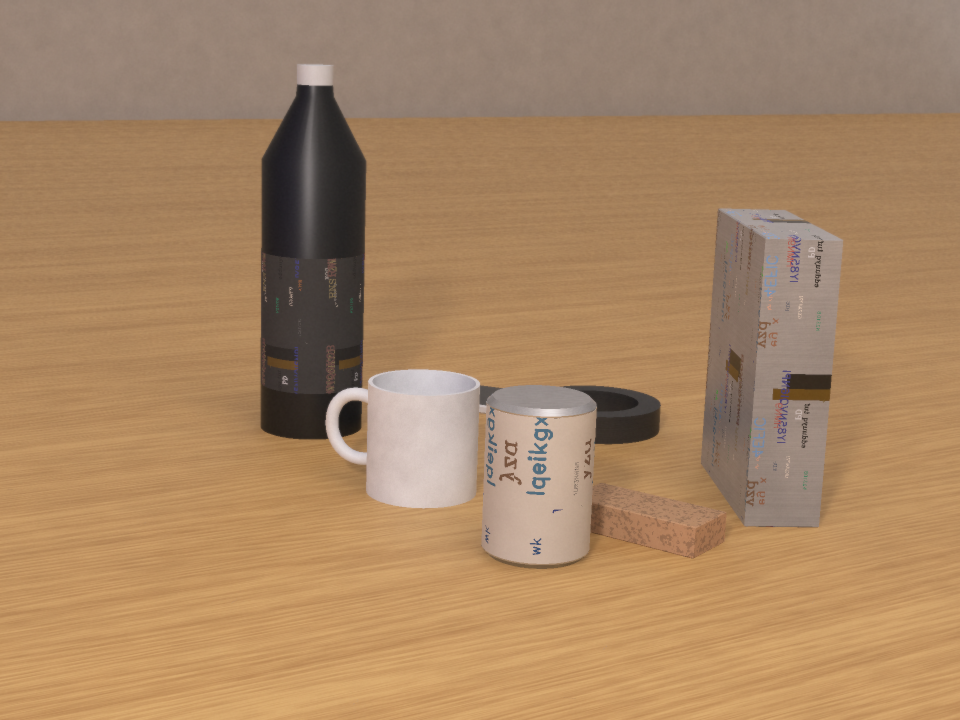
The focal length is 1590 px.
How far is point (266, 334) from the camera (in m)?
1.349
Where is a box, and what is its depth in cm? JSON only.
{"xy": [770, 365], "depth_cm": 113.5}
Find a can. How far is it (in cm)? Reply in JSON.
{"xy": [538, 476], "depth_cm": 104.2}
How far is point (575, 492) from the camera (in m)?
1.053
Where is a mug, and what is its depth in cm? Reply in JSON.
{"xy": [415, 437], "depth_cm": 116.6}
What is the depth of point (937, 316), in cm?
200.8
